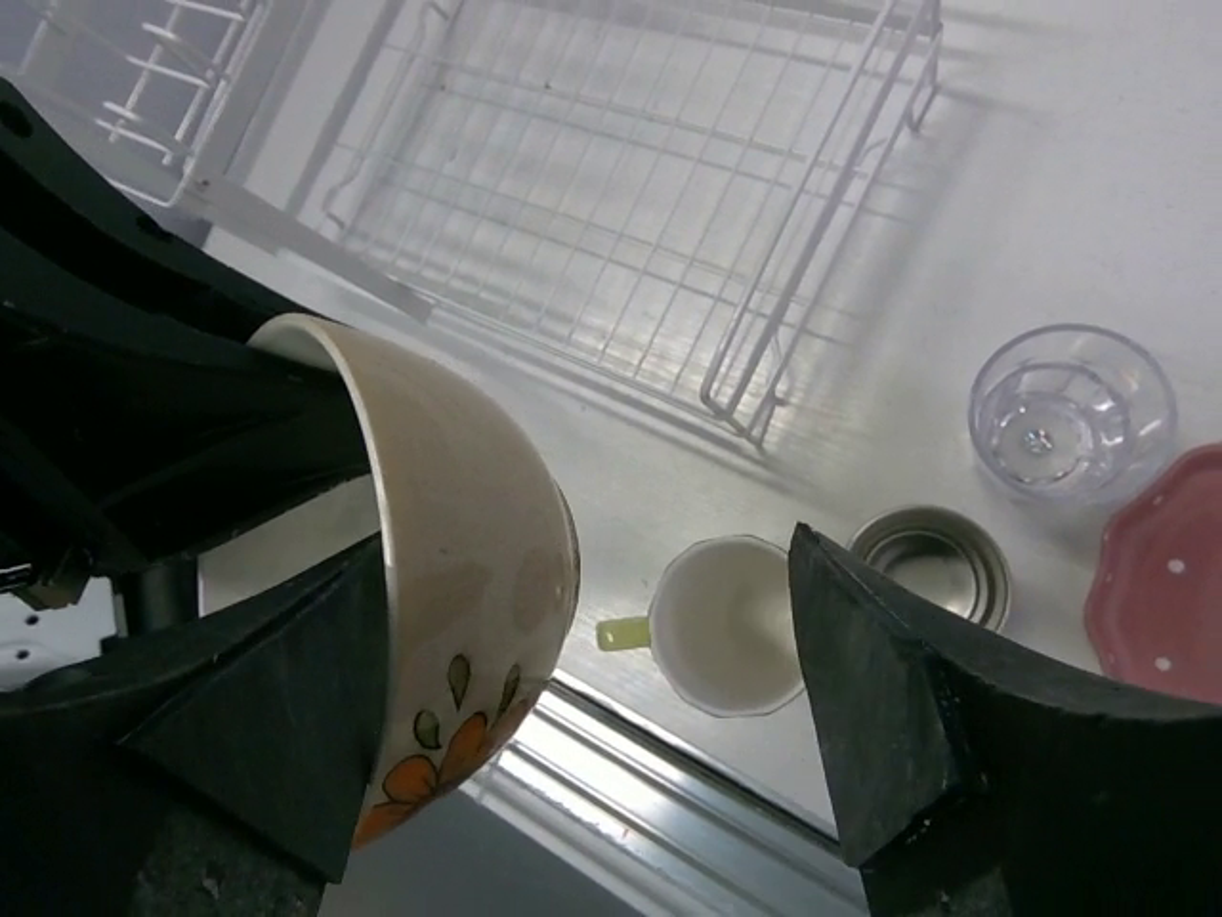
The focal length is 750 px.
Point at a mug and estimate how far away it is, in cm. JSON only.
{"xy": [718, 625], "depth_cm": 38.6}
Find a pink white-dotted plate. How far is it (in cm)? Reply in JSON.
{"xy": [1156, 593], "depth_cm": 38.1}
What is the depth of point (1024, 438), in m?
0.422
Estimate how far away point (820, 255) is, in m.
0.480
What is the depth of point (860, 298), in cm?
46.7
